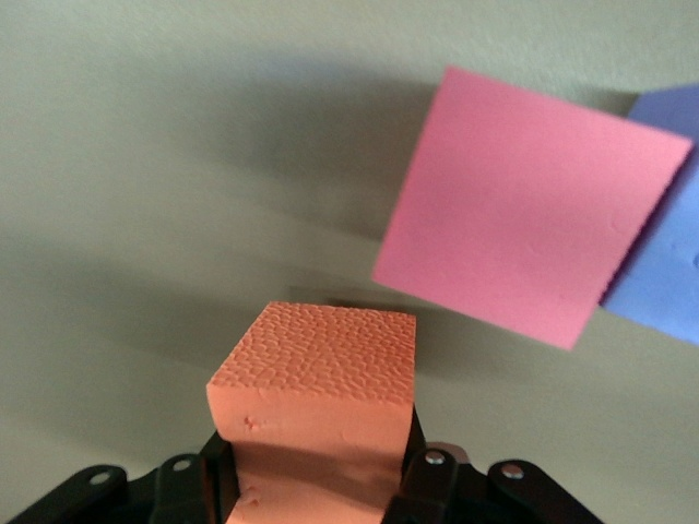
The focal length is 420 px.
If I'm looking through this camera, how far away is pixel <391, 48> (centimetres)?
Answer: roughly 15.2 centimetres
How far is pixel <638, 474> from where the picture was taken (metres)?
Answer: roughly 0.186 metres
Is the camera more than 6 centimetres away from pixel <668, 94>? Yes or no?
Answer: yes
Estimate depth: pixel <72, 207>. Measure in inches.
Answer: roughly 8.0 inches
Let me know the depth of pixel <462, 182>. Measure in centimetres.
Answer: roughly 10.8 centimetres
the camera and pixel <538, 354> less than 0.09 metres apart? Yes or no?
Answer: no
